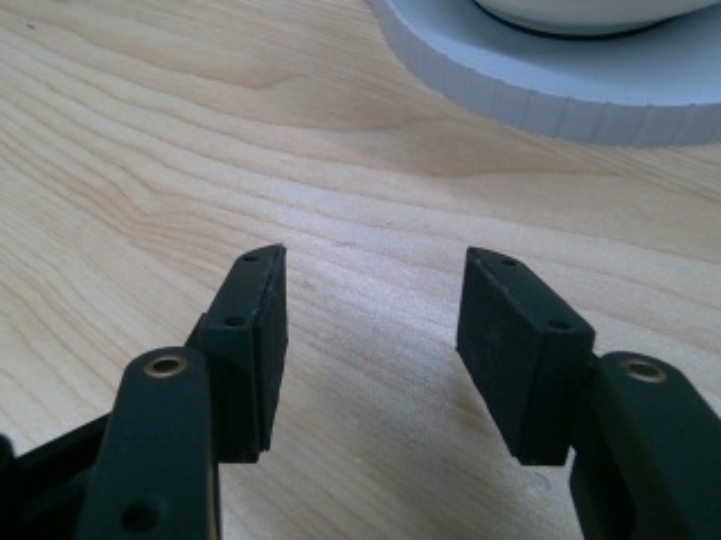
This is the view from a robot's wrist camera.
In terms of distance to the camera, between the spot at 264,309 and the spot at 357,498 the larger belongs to the spot at 357,498.
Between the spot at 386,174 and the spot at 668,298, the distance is 80 millimeters.
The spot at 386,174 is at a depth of 149 millimeters.
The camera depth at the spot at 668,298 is 122 millimeters.
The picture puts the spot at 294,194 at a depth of 149 millimeters.
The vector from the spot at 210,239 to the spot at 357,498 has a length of 82 millimeters.
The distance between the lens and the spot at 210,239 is 143 millimeters.
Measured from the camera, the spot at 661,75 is 140 millimeters away.
